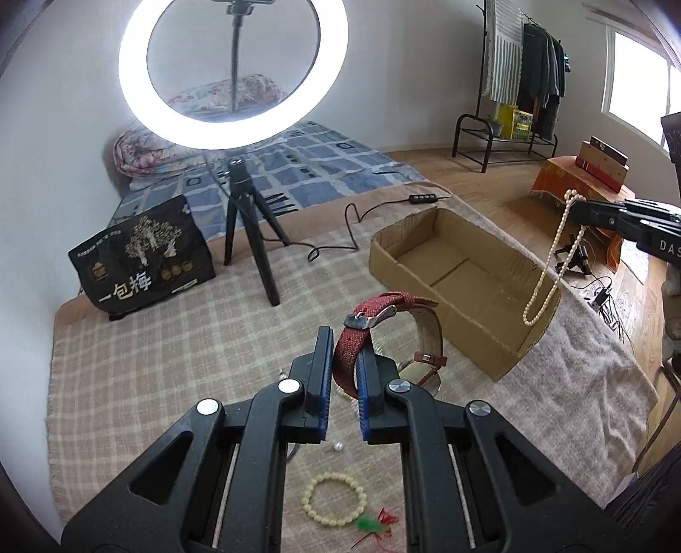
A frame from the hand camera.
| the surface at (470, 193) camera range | 131 centimetres |
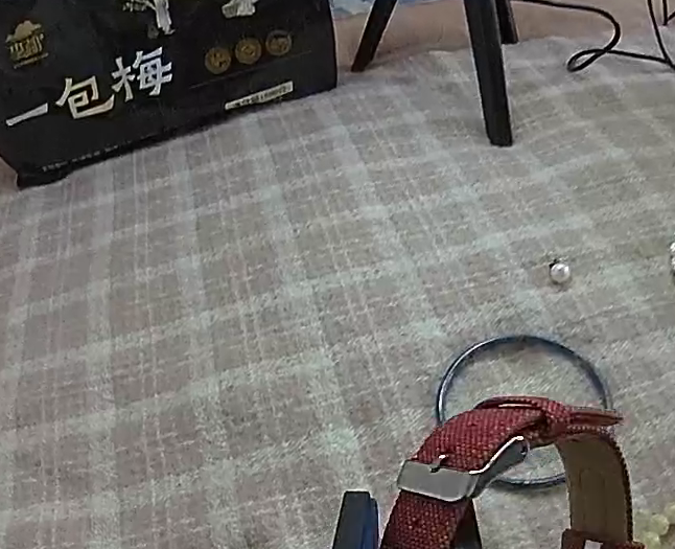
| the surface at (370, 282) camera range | 29 centimetres |
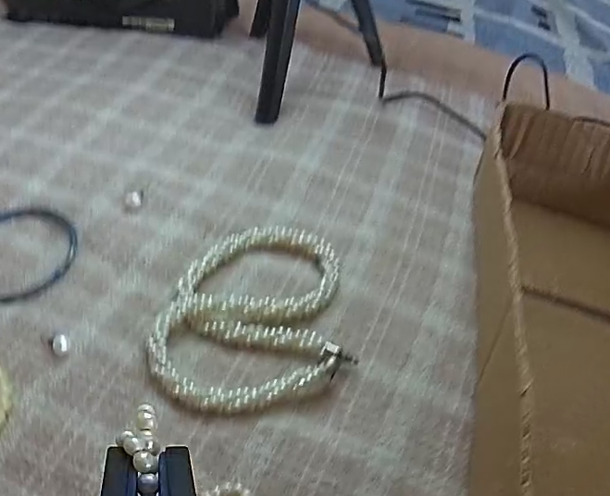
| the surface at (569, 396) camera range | 24 centimetres |
